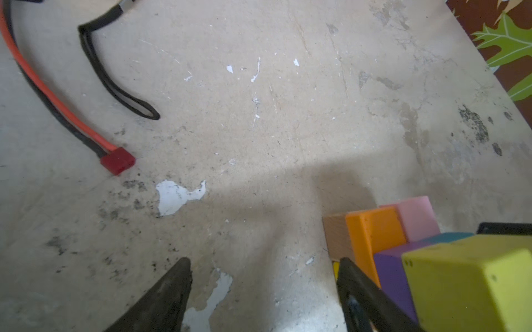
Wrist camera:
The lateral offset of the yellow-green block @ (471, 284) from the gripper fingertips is 7 centimetres to the right.
